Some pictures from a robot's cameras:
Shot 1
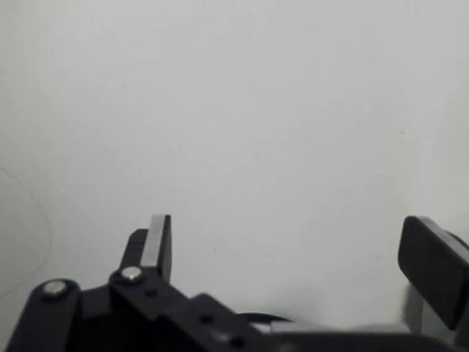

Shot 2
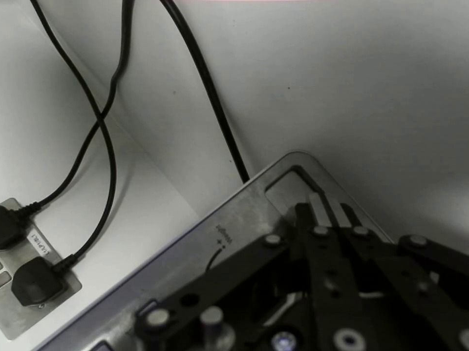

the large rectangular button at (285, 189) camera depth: 17.1 cm
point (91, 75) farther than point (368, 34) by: 32.6 cm
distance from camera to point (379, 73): 14.3 cm
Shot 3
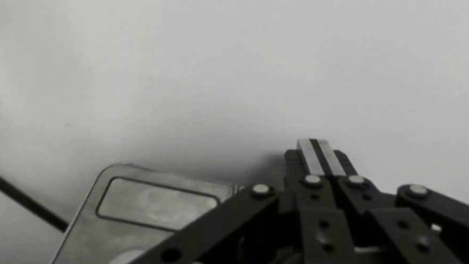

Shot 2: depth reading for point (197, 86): 26.9 cm
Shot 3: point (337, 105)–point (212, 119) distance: 7.1 cm
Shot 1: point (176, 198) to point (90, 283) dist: 8.6 cm
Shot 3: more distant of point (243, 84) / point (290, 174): Point (243, 84)
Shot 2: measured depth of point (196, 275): 14.4 cm
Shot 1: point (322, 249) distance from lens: 30.2 cm
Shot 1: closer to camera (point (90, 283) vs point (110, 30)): Point (110, 30)
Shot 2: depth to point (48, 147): 46.4 cm
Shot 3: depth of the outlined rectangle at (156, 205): 19.4 cm
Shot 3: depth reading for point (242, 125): 21.0 cm
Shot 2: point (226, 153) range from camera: 29.7 cm
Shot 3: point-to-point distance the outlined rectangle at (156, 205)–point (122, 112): 5.7 cm
